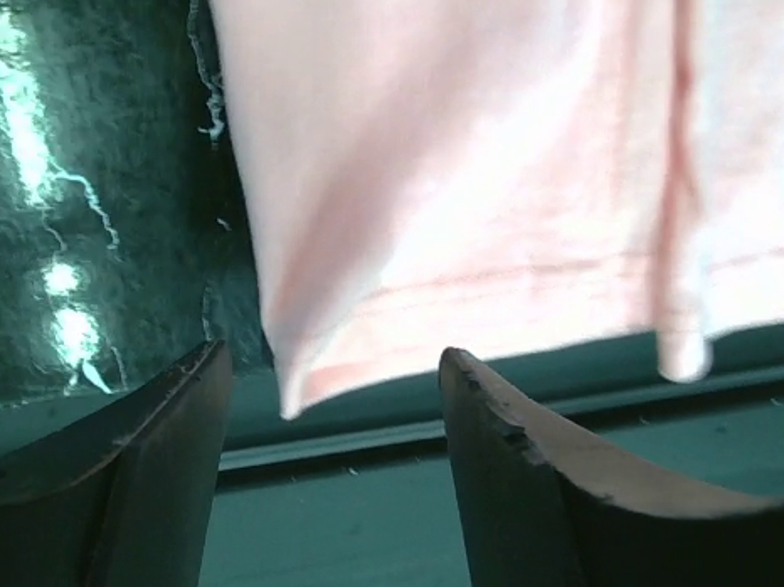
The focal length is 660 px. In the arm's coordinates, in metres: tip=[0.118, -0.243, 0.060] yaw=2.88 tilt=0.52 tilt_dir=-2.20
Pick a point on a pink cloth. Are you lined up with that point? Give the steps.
Pink cloth: pixel (547, 110)
Going straight down, the gripper lands at: (302, 289)
Offset right in the picture ≈ 0.074 m
Offset up in the picture ≈ 0.050 m
Picture right, in the arm's axes = (cos(yaw), sin(yaw)) = (cos(2.88), sin(2.88)) = (-0.966, 0.259)
Picture up, in the arm's axes = (-sin(yaw), cos(yaw)) = (-0.259, -0.966)
Move = offset right · picture right + offset up · picture up = 0.074 · (-0.966, 0.259) + 0.050 · (-0.259, -0.966) = (-0.084, -0.029) m
Target = tip + move = (0.118, -0.243) + (-0.084, -0.029) = (0.034, -0.272) m
Distance to move = √((-0.084)² + (-0.029)²) = 0.089 m
Lined up (within 0.02 m)? 0.089 ≥ 0.02, so no
